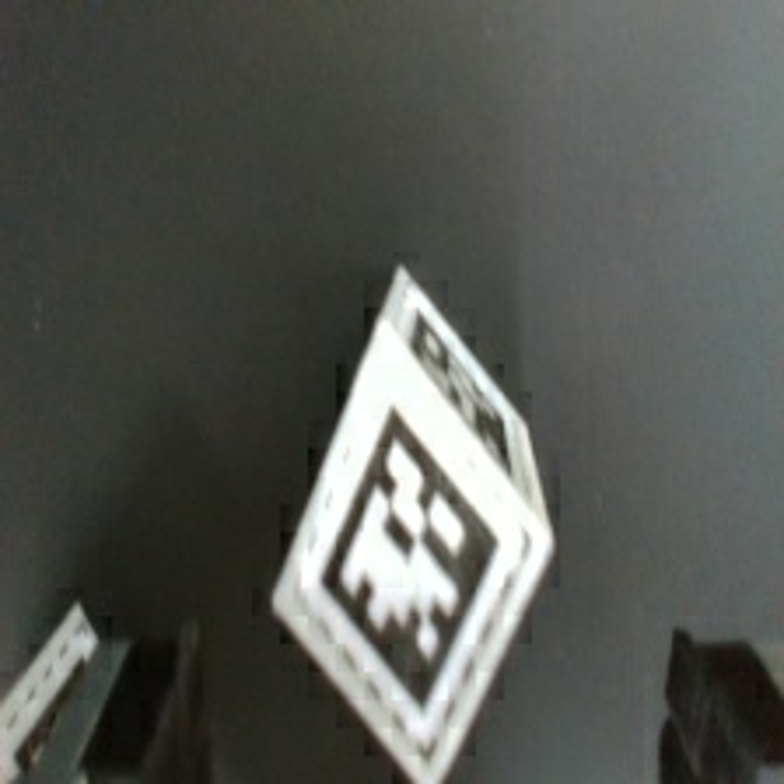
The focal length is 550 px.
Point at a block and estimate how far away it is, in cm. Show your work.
Location: (421, 544)
Edges: (315, 489), (540, 577)
Size in pixels = √((540 - 315)² + (577 - 489)²) = 242 px
True size ≈ 3.4 cm
Distance from the camera = focal length × true size / size in pixels = 550 × 3.4 / 242 = 7.7 cm
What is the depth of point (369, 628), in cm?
8.5
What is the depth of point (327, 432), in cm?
11.2
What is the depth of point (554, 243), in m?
0.103
